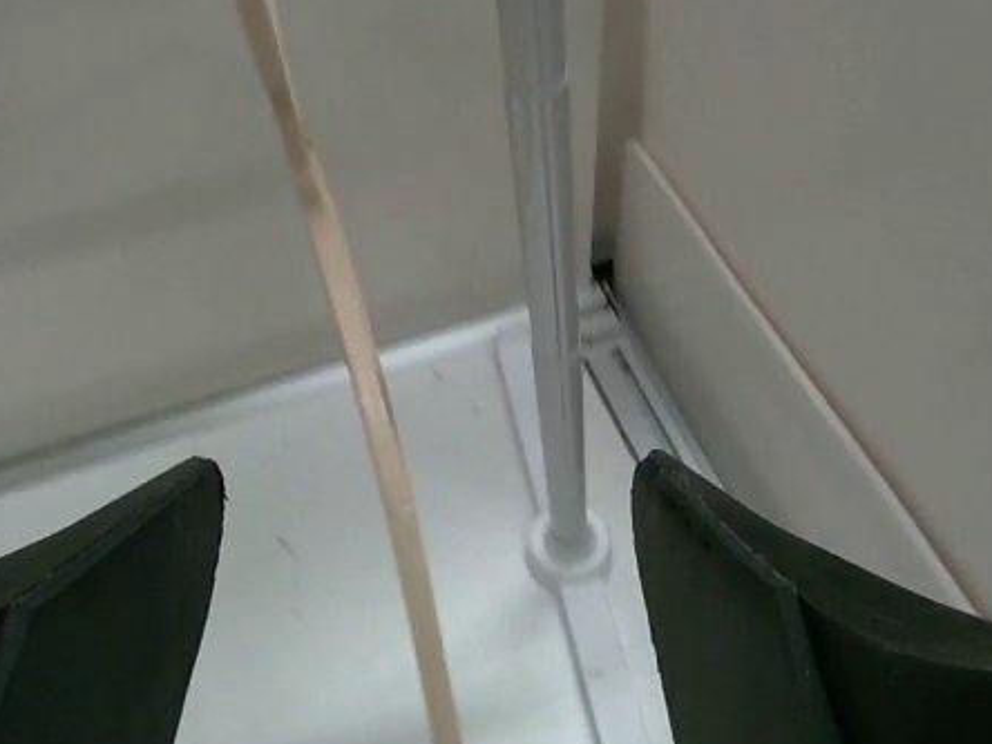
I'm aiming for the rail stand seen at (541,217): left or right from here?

Right.

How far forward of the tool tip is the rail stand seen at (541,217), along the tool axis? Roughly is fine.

16 centimetres.

